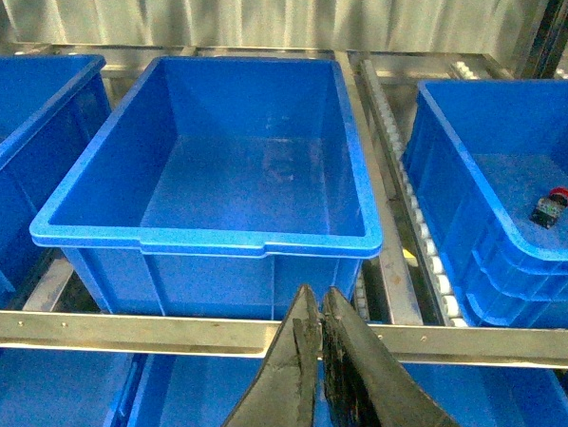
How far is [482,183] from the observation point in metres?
0.474

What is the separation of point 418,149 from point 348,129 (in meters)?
0.197

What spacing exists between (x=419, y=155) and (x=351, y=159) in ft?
0.796

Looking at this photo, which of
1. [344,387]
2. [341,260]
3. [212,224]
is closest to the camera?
[344,387]

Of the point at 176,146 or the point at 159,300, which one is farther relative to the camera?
the point at 176,146

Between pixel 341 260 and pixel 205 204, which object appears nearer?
pixel 341 260

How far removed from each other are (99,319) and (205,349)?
12.7 centimetres

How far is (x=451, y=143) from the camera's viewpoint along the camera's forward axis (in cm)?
55.5

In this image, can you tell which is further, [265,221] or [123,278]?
[265,221]

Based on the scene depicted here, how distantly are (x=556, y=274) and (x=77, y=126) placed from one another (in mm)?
716

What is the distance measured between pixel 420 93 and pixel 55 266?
0.666m

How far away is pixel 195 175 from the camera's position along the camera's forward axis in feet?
2.388

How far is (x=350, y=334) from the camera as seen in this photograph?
7.8 cm

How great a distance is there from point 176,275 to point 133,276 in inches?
2.15

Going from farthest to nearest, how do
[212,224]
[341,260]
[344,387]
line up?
[212,224], [341,260], [344,387]

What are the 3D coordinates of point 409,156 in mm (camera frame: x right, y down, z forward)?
(239, -108, 720)

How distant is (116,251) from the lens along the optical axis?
40.1cm

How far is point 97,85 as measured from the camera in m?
0.713

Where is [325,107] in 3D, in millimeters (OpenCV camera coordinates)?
(87, -221, 797)

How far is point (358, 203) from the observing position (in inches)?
16.94

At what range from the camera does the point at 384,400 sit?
0.062 m

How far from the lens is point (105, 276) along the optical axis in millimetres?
433

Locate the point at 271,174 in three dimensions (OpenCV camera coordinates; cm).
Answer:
(-2.5, -7.5, 73.3)
